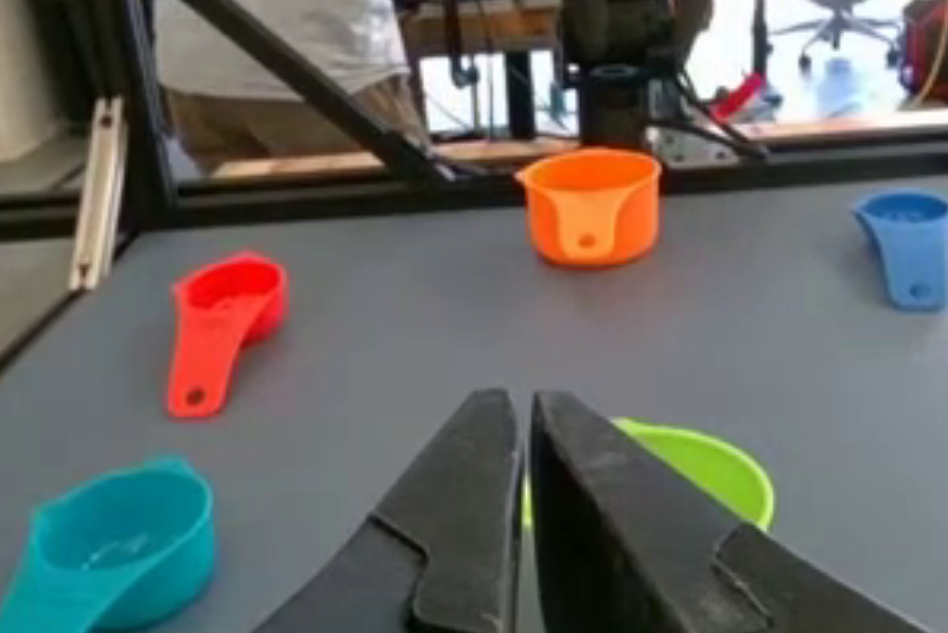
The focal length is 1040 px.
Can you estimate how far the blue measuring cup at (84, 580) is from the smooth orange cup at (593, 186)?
around 44.4 cm
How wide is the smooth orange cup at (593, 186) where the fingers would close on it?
around 8.2 cm
